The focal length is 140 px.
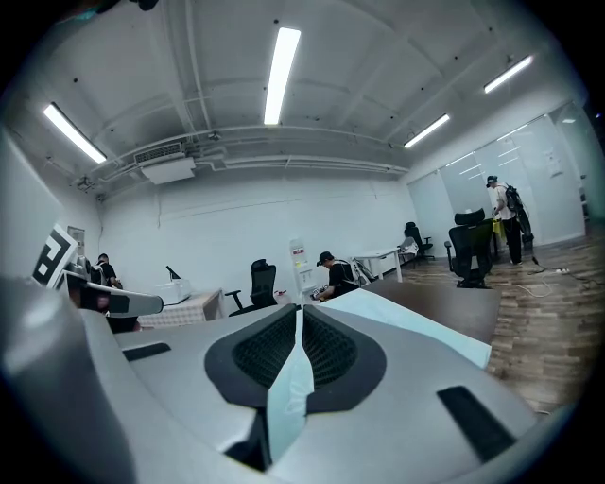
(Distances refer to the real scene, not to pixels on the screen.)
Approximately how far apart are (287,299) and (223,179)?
251.4cm

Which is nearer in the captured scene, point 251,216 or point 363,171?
point 251,216

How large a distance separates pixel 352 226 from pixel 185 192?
3538 millimetres

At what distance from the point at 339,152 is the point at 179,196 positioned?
358.7 cm

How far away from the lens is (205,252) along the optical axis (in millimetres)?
2226

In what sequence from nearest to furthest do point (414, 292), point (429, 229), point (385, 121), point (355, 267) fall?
1. point (414, 292)
2. point (355, 267)
3. point (385, 121)
4. point (429, 229)

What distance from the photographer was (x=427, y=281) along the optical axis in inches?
82.19

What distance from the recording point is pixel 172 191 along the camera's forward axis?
2.170m

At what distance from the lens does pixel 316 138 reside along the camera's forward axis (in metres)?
2.617

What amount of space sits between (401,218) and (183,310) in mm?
5037

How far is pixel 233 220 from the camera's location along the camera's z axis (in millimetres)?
2453

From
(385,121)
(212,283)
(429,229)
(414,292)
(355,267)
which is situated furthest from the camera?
(429,229)

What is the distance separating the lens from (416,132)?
108.76 inches

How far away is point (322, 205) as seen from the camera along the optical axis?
2.996 meters

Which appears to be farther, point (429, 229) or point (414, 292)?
point (429, 229)

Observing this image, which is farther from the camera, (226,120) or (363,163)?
(363,163)

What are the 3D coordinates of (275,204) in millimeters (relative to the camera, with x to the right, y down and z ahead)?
(-461, -633, 2719)

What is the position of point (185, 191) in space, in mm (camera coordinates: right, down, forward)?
(-2181, -879, 2252)

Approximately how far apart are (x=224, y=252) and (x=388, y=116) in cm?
469.8

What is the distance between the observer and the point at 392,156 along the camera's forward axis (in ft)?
11.942

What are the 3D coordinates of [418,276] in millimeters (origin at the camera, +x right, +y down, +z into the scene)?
(2498, 828, 2428)

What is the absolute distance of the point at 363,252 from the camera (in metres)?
2.971

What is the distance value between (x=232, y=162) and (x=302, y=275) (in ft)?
7.253
